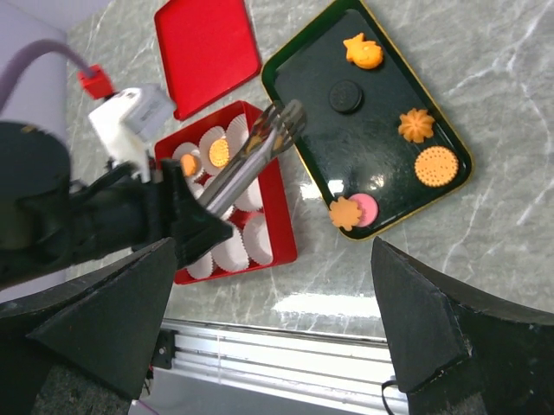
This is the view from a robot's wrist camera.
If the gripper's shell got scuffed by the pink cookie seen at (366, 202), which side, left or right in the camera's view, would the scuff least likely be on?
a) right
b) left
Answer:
b
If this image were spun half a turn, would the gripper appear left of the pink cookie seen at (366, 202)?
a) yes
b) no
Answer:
b
